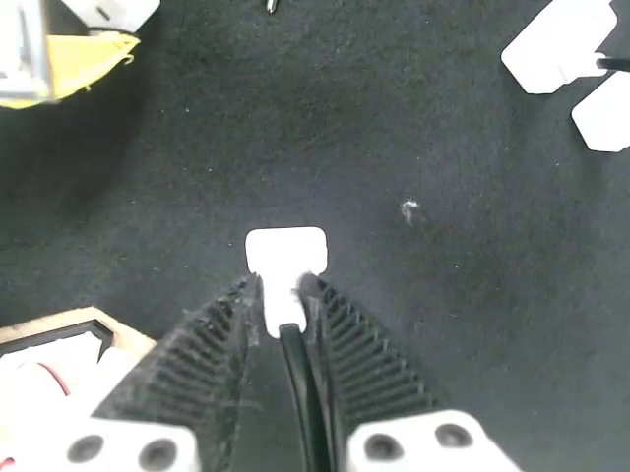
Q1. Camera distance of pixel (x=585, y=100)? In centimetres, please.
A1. Depth: 24.7 centimetres.

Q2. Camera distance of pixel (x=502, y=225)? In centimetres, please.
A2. Depth: 26.2 centimetres.

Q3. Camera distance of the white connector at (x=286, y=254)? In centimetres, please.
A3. Depth: 13.8 centimetres.

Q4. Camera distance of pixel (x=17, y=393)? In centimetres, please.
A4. Depth: 23.6 centimetres.

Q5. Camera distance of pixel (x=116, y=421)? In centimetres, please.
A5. Depth: 7.7 centimetres.

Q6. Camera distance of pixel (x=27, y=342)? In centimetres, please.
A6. Depth: 23.5 centimetres.

